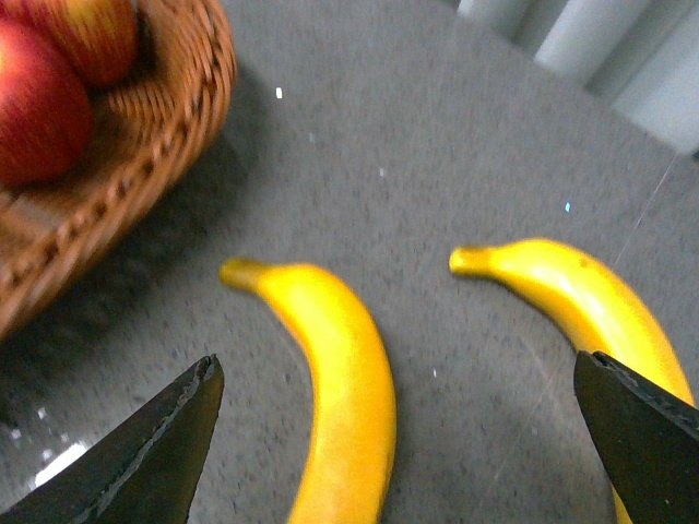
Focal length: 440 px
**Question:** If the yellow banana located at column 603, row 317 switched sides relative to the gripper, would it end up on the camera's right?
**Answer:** No

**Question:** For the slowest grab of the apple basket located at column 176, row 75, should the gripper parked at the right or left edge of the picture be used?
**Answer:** Right

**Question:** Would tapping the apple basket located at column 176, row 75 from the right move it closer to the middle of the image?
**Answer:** No

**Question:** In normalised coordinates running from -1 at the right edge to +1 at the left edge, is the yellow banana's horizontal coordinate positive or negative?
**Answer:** Negative

